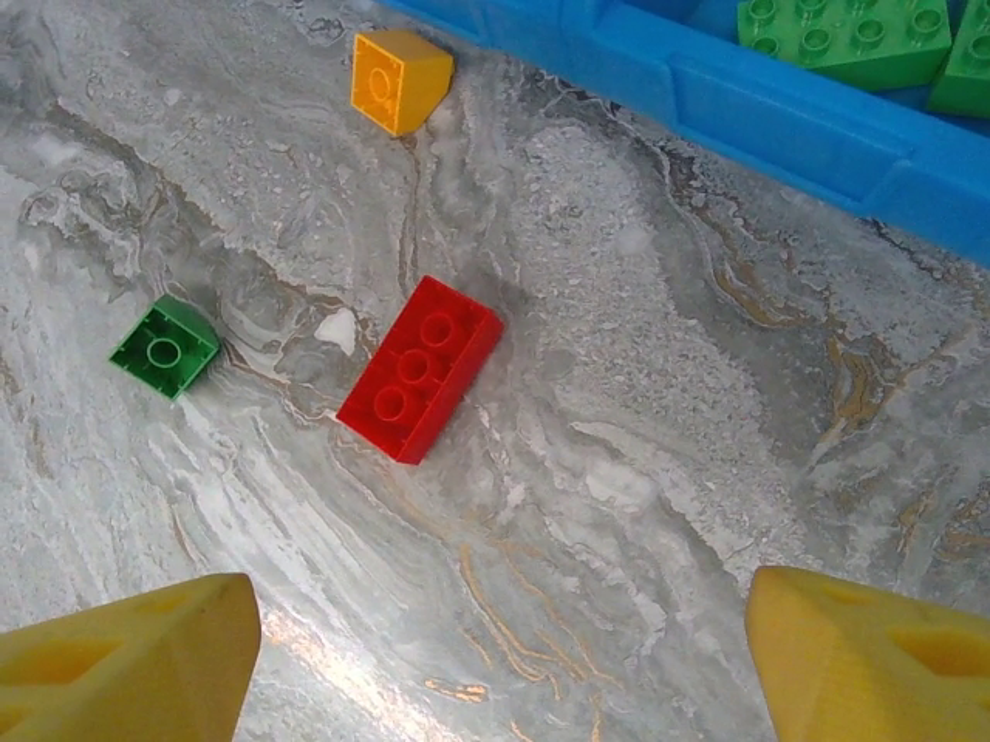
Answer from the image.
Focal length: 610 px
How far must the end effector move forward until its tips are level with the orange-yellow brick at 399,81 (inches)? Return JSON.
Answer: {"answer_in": 8.1}
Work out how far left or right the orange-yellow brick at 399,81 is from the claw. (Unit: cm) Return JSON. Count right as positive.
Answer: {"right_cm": -4.0}
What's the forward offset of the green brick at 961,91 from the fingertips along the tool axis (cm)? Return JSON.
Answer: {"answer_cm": 14.4}
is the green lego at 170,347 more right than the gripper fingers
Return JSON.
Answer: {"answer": false}
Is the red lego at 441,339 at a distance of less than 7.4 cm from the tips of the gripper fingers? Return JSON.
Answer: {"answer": false}
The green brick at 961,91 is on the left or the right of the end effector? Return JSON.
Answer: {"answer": "right"}
